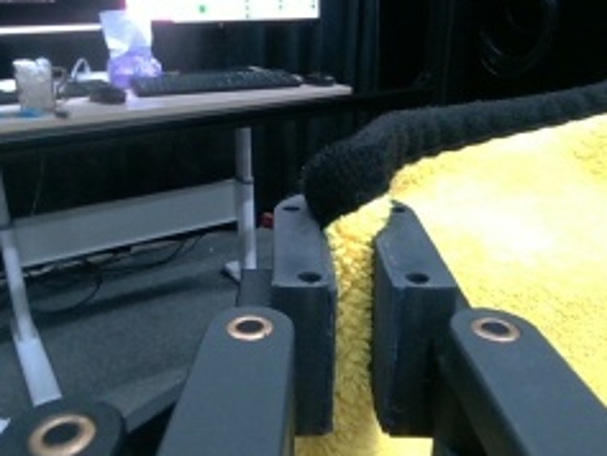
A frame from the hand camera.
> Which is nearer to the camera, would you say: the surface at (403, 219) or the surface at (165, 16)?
surface at (403, 219)
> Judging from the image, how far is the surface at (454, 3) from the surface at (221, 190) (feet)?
3.0
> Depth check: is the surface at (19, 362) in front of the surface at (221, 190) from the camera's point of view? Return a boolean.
True
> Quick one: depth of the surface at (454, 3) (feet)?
4.4
